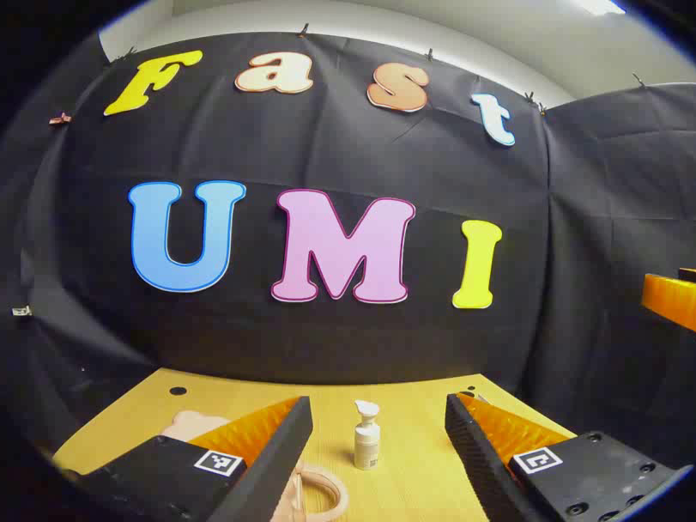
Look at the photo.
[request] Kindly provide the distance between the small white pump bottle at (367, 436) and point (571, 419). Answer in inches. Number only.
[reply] 33.8
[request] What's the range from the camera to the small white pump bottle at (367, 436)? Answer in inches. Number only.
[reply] 14.6
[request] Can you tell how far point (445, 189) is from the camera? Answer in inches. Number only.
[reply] 30.1
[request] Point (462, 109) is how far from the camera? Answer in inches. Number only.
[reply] 29.9
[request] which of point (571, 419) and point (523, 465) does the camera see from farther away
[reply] point (571, 419)
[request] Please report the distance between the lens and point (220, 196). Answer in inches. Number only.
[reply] 25.5
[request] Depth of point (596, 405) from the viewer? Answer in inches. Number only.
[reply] 20.4
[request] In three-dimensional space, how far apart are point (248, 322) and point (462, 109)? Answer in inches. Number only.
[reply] 39.8
